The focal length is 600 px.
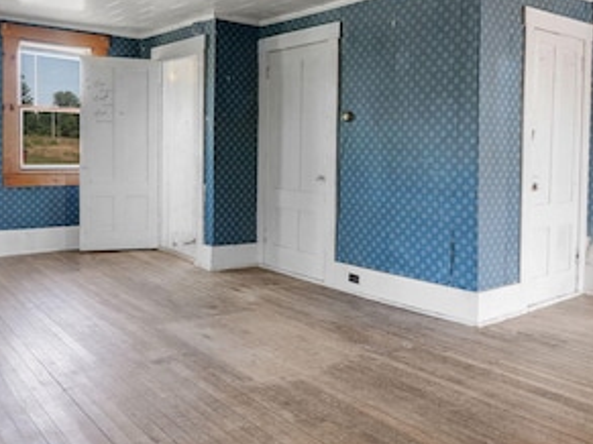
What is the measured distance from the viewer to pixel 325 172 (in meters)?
5.76

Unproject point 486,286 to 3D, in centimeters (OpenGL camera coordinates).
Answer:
(139, -45, -462)

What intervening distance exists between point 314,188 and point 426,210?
135 centimetres

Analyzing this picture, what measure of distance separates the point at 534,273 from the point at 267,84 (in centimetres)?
317

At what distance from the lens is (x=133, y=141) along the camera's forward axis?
6.94 m

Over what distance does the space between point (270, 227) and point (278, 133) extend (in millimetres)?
1001

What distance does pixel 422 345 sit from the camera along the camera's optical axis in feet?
13.6

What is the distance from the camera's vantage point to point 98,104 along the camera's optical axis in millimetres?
6676

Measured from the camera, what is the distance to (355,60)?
5363mm

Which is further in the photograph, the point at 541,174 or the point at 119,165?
the point at 119,165

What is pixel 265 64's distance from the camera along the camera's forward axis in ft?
20.7

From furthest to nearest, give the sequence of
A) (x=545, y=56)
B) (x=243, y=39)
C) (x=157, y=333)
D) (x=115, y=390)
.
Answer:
(x=243, y=39) → (x=545, y=56) → (x=157, y=333) → (x=115, y=390)

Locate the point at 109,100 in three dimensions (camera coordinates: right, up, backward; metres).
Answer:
(-2.17, 1.41, -6.73)

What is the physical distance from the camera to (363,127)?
5.36m

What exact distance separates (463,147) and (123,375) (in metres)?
2.88

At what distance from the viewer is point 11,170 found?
655 centimetres

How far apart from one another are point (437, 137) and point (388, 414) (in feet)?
7.94

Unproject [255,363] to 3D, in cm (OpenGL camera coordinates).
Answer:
(-25, -83, -369)

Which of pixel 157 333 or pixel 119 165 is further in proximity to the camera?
pixel 119 165

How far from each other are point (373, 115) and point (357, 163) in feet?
1.54

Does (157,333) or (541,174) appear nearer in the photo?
(157,333)

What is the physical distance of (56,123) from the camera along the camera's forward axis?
6.91 metres

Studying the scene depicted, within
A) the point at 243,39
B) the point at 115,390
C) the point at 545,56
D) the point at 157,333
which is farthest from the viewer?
the point at 243,39
